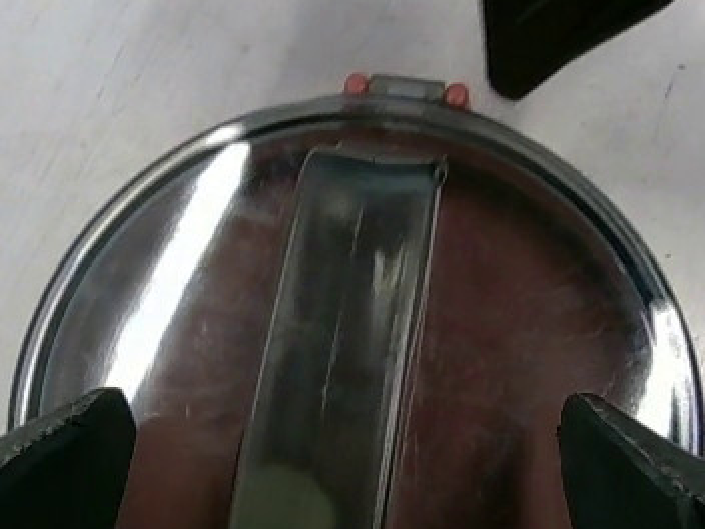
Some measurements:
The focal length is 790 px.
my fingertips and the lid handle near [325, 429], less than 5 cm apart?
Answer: Yes.
